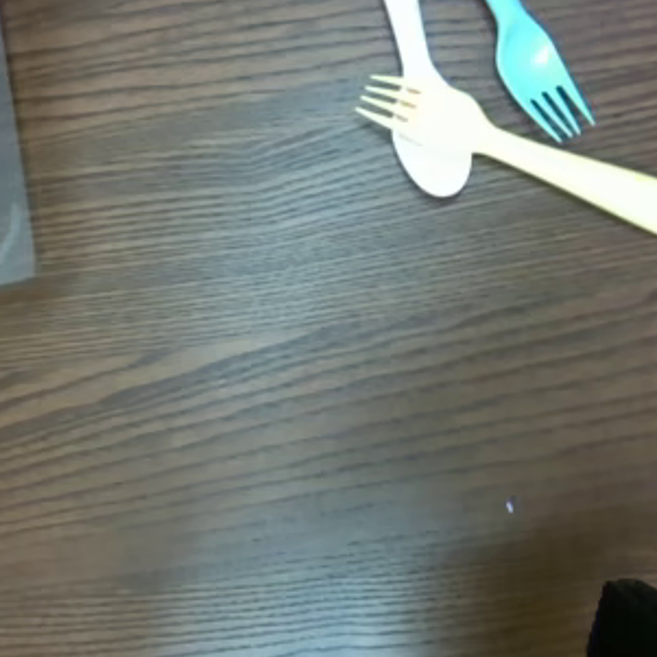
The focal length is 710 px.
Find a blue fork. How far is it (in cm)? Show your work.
Location: (524, 49)
Edge pixels: (498, 69), (550, 38)
Span in the image = sqrt((550 - 498)**2 + (69 - 38)**2) = 61 px
Physical span ~ 2.4 cm
Depth = focal length * physical span / span in the image = 710 * 2.4 / 61 = 27.9 cm
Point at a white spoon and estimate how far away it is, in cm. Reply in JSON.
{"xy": [415, 70], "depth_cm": 30.2}
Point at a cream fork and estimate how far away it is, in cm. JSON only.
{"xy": [579, 173], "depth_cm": 29.7}
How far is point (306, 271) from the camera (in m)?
0.33
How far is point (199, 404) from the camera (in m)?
0.35
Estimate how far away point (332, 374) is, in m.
0.33
